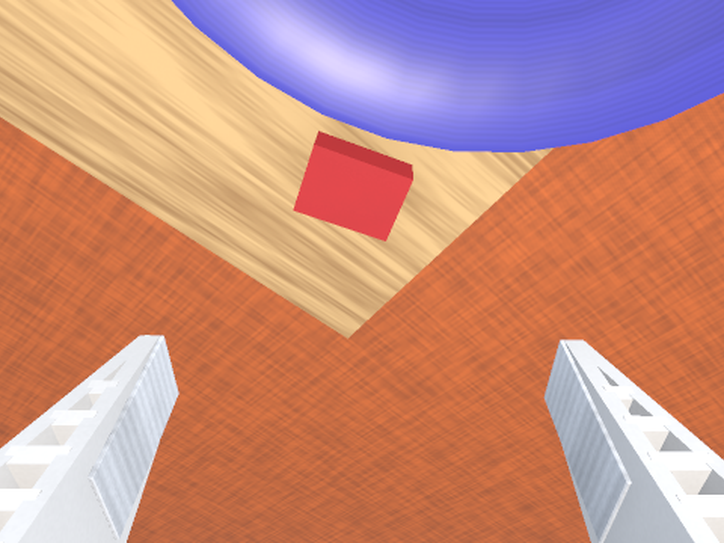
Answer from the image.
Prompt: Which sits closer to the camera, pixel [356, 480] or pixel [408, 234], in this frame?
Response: pixel [408, 234]

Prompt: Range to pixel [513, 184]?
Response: around 0.205 m

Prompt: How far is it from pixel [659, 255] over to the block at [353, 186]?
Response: around 0.134 m

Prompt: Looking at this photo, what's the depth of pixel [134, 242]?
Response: around 0.230 m

